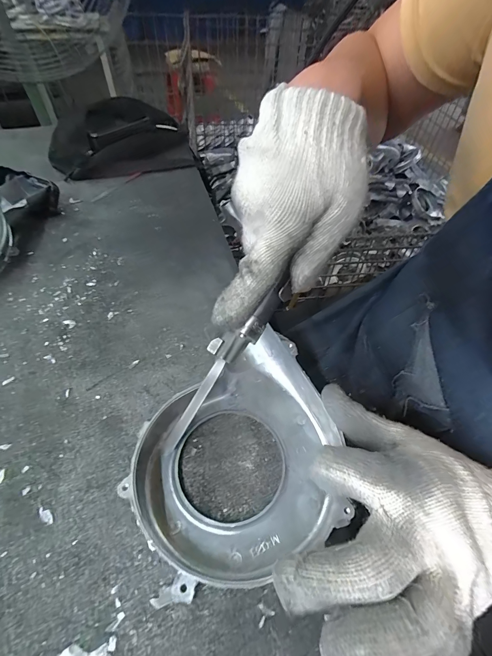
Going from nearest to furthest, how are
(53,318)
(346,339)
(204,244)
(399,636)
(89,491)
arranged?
(399,636), (89,491), (53,318), (346,339), (204,244)

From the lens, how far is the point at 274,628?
7.29 inches

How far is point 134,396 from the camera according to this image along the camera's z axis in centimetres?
28.1

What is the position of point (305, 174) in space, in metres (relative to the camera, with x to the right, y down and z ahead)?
(0.037, -0.096, 0.192)

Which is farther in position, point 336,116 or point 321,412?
point 321,412

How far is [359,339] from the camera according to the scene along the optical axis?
378mm

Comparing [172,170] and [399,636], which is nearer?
[399,636]

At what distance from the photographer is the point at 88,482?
0.769ft

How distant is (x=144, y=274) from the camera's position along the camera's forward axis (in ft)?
1.293

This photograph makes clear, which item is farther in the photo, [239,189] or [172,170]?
[172,170]

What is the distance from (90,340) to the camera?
1.060 feet

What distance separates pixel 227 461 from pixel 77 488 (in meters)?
0.114

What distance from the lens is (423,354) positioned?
0.304 meters

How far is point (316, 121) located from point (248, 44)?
169.1cm

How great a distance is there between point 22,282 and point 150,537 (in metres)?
0.339

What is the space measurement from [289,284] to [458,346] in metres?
0.175

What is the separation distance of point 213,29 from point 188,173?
1.171 metres

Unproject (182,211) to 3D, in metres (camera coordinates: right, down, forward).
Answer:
(-0.101, -0.185, 0.491)

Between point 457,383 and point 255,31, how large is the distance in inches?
71.36

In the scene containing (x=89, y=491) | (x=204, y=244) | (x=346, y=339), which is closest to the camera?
(x=89, y=491)

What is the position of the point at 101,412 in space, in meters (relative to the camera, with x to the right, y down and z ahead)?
(-0.126, 0.074, 0.270)

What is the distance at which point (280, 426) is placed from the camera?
0.267m

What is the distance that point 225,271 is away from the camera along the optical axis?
1.329 feet
